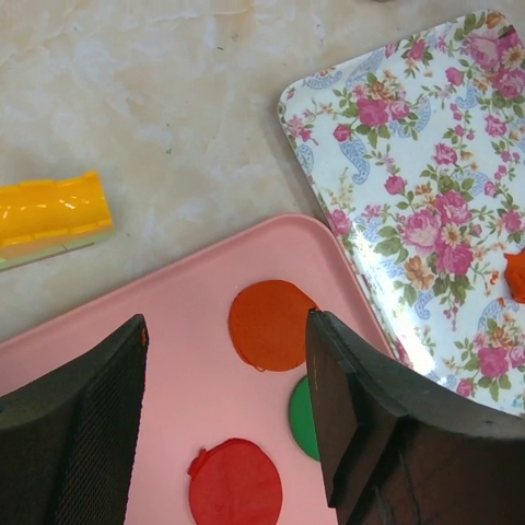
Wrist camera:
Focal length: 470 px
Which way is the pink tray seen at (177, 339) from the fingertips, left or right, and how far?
left by 3.6 centimetres

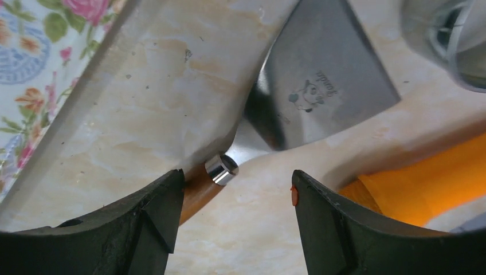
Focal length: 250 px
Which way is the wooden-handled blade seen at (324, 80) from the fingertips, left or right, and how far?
right by 4.7 centimetres

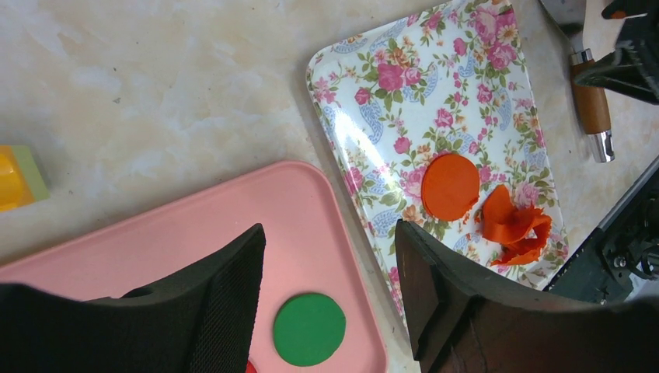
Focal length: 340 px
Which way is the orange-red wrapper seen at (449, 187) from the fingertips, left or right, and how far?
right by 10.5 centimetres

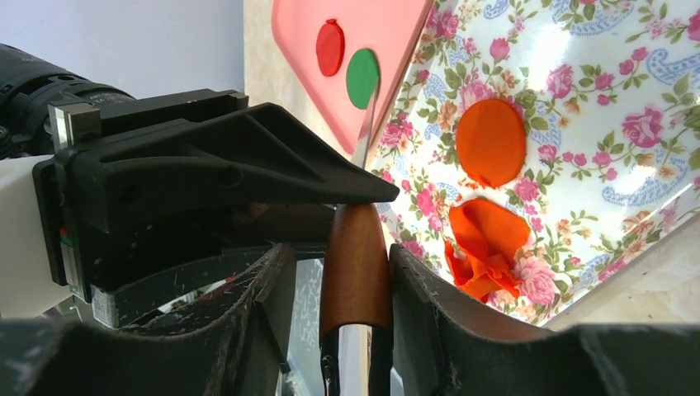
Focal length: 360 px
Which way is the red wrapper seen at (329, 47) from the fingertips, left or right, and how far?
left by 2.0 centimetres

